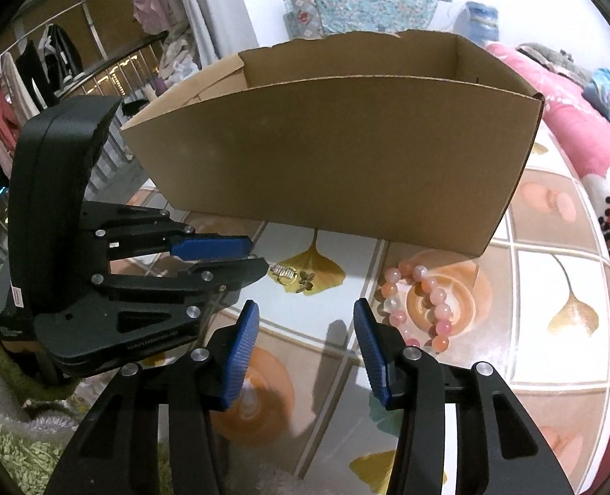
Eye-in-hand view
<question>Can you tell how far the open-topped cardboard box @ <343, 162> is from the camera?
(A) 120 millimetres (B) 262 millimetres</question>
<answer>A</answer>
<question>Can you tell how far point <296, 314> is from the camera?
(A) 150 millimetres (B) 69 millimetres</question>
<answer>A</answer>
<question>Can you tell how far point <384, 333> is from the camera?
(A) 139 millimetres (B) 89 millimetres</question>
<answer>B</answer>
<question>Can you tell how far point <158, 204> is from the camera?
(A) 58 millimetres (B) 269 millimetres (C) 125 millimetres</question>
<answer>B</answer>
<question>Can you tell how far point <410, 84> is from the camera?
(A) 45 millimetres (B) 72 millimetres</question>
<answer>B</answer>
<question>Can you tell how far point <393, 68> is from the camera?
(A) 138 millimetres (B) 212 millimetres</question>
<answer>B</answer>
